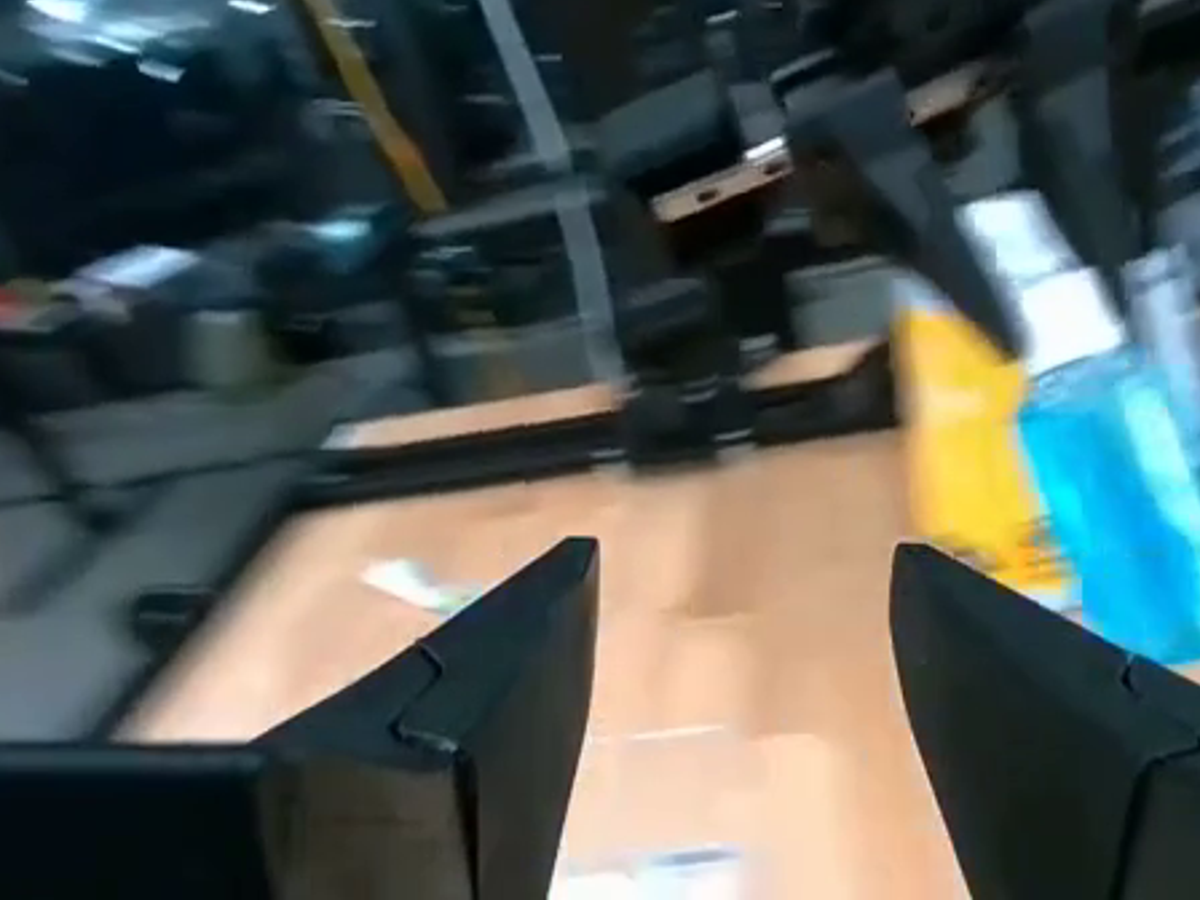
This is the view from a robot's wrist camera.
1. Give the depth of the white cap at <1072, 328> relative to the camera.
About 199 millimetres
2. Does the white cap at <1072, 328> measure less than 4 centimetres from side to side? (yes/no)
Yes
